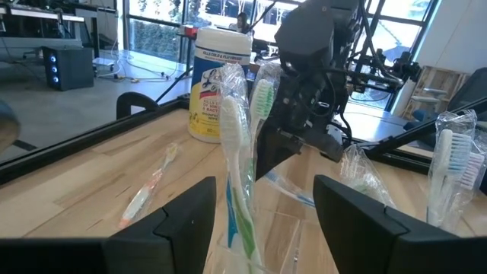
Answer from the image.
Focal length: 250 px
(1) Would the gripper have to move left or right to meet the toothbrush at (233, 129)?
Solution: left
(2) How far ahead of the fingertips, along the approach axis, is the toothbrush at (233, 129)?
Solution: 1.6 in
